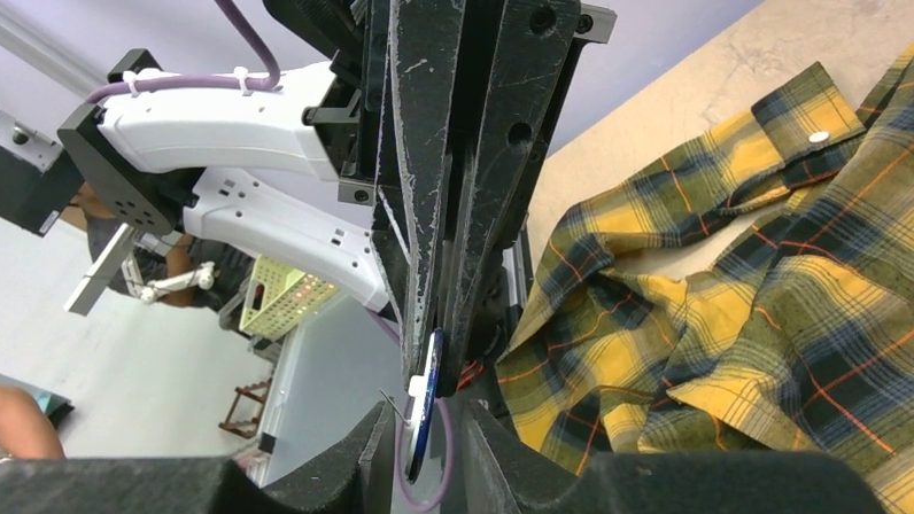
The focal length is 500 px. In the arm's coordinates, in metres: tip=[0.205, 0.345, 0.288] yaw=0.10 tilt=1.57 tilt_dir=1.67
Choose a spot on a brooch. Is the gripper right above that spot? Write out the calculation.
Brooch: at (423, 402)
Spot straight below the gripper: below the image
Error right in the image ~ 0.002 m
Error up in the image ~ -0.002 m
Image right, in the arm's axes = (cos(yaw), sin(yaw)) = (cos(0.10), sin(0.10)) = (0.995, 0.100)
Image up, in the arm's axes = (-sin(yaw), cos(yaw)) = (-0.100, 0.995)
Move = error right * image right + error up * image up = 0.002 * (0.995, 0.100) + (-0.002) * (-0.100, 0.995) = (0.002, -0.002) m
Target = tip + move = (0.205, 0.345) + (0.002, -0.002) = (0.207, 0.343) m
Length of the move = sqrt(0.002**2 + (-0.002)**2) = 0.003 m
Lined up (within 0.02 m)? 0.003 < 0.02, so yes
